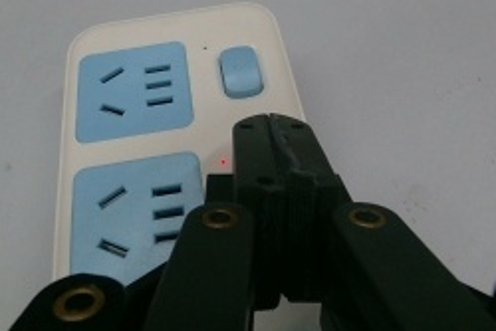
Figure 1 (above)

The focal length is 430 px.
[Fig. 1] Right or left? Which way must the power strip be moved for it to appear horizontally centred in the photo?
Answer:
right
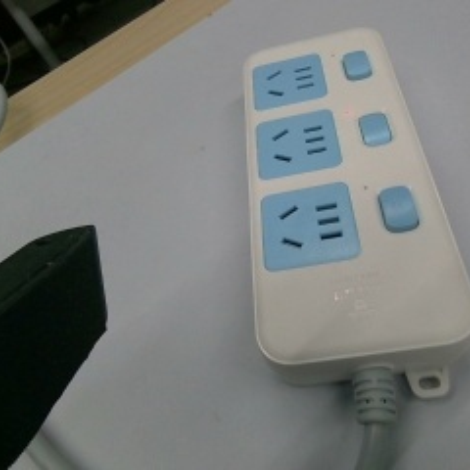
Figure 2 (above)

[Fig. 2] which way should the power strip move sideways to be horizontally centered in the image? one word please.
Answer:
left
